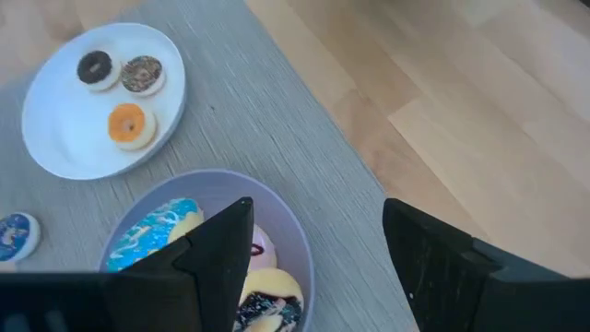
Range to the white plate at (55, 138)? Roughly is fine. about 347 millimetres
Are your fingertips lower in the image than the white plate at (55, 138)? yes
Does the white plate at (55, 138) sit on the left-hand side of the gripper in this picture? yes
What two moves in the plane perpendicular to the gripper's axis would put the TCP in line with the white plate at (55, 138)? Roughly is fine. 292 millimetres to the left, then 35 millimetres down
